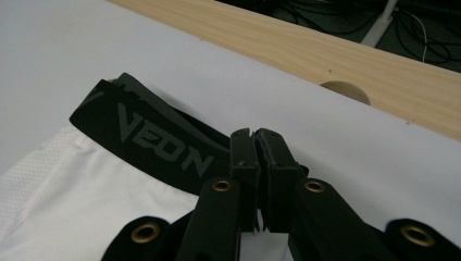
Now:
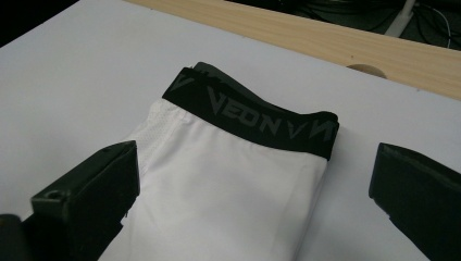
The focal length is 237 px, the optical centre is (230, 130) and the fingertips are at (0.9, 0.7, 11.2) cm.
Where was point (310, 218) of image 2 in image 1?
out of view
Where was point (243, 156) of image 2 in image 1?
[151, 202]
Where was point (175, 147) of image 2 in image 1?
[67, 185]
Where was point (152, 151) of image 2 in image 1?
[34, 190]
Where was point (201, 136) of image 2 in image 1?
[102, 171]
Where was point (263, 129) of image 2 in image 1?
[186, 168]
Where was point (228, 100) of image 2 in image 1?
[145, 123]
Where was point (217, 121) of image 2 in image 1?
[124, 151]
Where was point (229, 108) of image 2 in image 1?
[144, 134]
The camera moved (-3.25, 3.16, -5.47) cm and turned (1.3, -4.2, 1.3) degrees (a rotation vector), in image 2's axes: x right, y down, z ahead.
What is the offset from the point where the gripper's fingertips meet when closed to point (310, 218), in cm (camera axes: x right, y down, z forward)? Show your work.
In image 1: out of view, so can't triangulate
Depth ≈ 16.5 cm
Right of the camera = (x - centre x) × depth / focal length = (310 - 230) × 16.5 / 237 = 5.6 cm
Down from the camera = (y - centre y) × depth / focal length = (218 - 130) × 16.5 / 237 = 6.1 cm
Offset = (right, down, depth) - fingertips = (5.6, 6.1, 16.5) - (0.9, 0.7, 11.2) = (4.7, 5.4, 5.3) cm
Is that point where the fingertips would close? no
